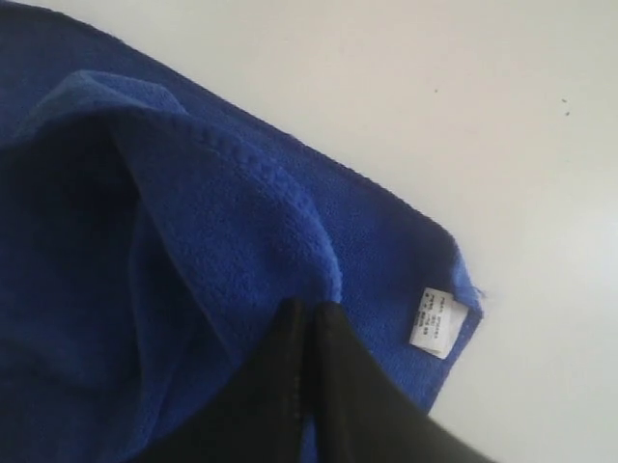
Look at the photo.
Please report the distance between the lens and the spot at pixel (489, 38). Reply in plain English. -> Judging by eye, the spot at pixel (489, 38) is 23.8 cm from the camera.
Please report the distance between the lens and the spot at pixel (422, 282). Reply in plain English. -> Judging by eye, the spot at pixel (422, 282) is 21.1 cm from the camera.
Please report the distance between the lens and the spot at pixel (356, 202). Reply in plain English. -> Judging by eye, the spot at pixel (356, 202) is 22.0 cm from the camera.
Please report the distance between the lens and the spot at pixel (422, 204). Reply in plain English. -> Judging by eye, the spot at pixel (422, 204) is 22.1 cm from the camera.
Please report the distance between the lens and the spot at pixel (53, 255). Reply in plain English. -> Judging by eye, the spot at pixel (53, 255) is 20.1 cm from the camera.
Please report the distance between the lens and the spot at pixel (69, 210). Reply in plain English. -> Judging by eye, the spot at pixel (69, 210) is 20.4 cm from the camera.
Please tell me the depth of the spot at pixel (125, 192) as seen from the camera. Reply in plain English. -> Seen from the camera, the spot at pixel (125, 192) lies at a depth of 20.1 cm.
